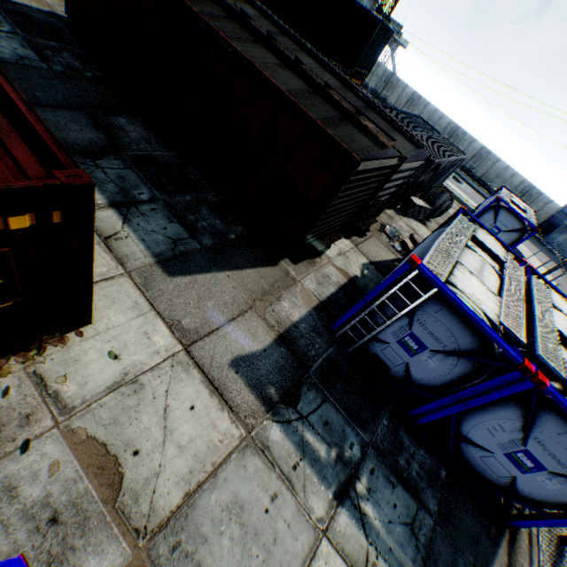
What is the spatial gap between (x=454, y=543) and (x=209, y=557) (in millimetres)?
5016

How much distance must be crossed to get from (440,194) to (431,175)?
53.5 inches

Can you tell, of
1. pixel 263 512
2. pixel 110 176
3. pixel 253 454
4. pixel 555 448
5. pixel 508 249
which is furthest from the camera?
pixel 508 249

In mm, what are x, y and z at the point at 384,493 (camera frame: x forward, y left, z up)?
(5660, -2008, -4183)

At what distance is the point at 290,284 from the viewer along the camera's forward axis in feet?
26.5

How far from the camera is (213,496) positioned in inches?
171

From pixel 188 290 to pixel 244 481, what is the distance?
385 cm

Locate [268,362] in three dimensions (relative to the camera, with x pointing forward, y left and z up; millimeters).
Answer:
(6223, 321, -1740)

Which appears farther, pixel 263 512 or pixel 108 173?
pixel 108 173

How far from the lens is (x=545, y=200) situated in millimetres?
32469

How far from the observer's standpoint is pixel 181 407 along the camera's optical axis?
192 inches

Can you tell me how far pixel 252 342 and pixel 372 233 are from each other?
8.66m

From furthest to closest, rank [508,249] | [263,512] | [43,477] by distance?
[508,249] → [263,512] → [43,477]

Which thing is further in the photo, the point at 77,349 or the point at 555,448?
the point at 555,448

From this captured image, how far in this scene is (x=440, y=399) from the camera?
252 inches

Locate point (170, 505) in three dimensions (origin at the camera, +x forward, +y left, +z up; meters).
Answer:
(4.06, 1.62, -3.18)

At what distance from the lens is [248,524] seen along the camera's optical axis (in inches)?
171

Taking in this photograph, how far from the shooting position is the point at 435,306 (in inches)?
232

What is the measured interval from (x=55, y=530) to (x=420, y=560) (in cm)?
595

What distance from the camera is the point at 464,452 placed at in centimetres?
663

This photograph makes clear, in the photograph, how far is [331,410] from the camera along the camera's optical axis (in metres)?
6.24

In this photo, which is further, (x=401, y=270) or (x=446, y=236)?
(x=446, y=236)

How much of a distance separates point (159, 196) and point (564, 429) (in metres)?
10.3
